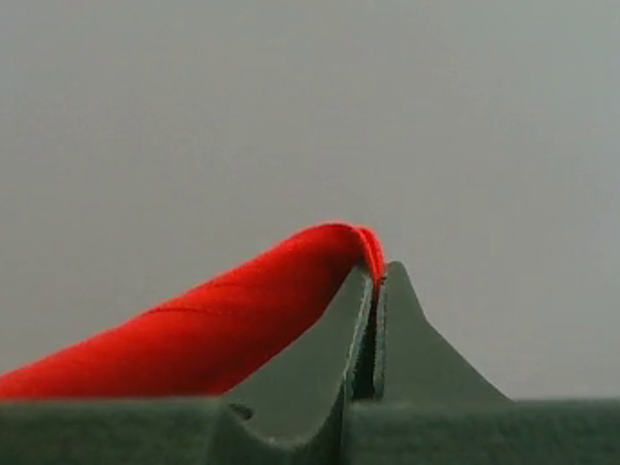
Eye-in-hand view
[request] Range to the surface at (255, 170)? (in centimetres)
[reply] 60.8 cm
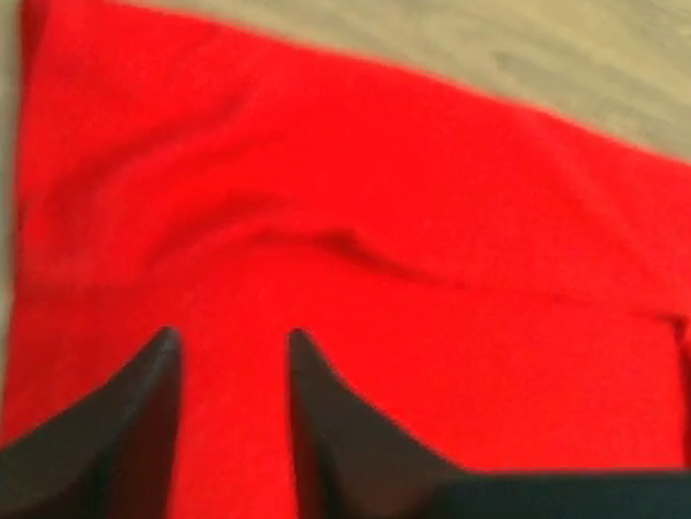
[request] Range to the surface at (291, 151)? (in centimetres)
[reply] 27.3 cm
